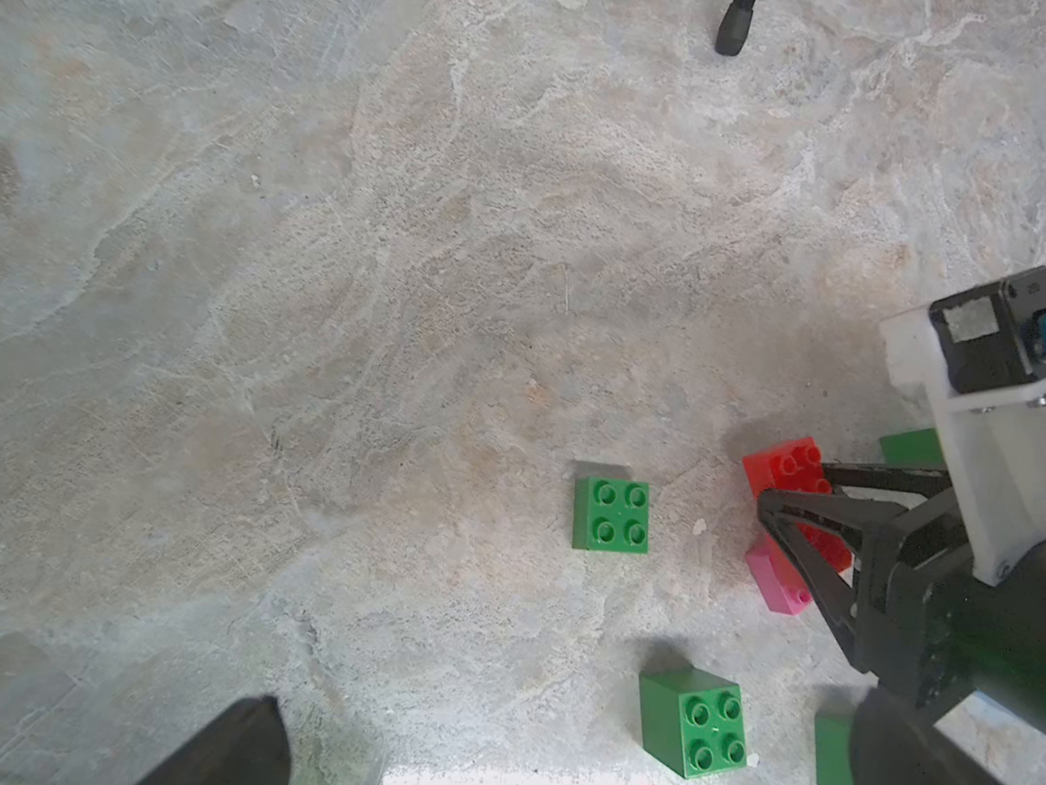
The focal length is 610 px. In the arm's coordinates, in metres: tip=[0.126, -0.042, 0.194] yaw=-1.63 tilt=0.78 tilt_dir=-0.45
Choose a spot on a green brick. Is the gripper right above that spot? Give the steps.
Green brick: at (689, 705)
Going straight down, the gripper lands at: (416, 600)
Offset right in the picture ~ 0.115 m
Offset up in the picture ~ -0.042 m
Picture right, in the arm's axes = (cos(yaw), sin(yaw)) = (cos(-1.63), sin(-1.63)) = (-0.059, -0.998)
Picture up, in the arm's axes = (-sin(yaw), cos(yaw)) = (0.998, -0.059)
Move = offset right * picture right + offset up * picture up = 0.115 * (-0.059, -0.998) + (-0.042) * (0.998, -0.059) = (-0.049, -0.112) m
Goal = tip + move = (0.126, -0.042) + (-0.049, -0.112) = (0.077, -0.154) m
Distance to move = sqrt((-0.049)**2 + (-0.112)**2) = 0.122 m
Lined up (within 0.02 m)? 0.122 >= 0.02, so no
